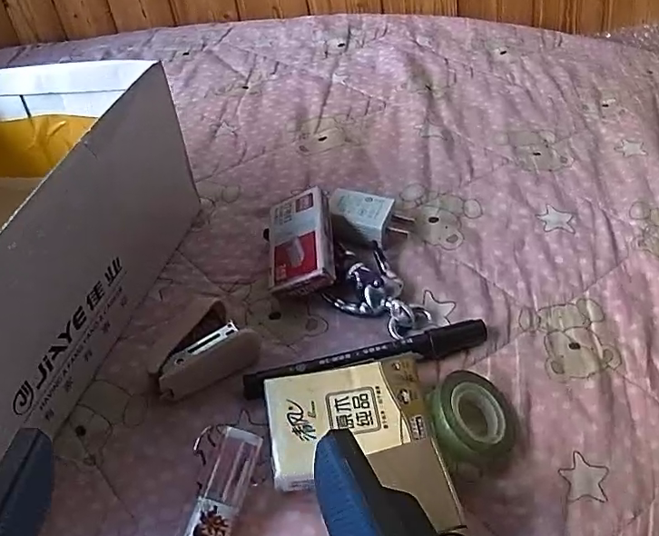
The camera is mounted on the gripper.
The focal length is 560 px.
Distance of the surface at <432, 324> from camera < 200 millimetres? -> no
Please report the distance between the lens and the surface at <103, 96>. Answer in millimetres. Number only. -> 334
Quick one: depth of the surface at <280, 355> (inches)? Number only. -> 11.9
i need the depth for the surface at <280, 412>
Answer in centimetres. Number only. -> 25.0
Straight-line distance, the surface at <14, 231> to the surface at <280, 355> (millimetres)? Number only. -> 155
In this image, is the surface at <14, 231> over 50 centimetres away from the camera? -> no
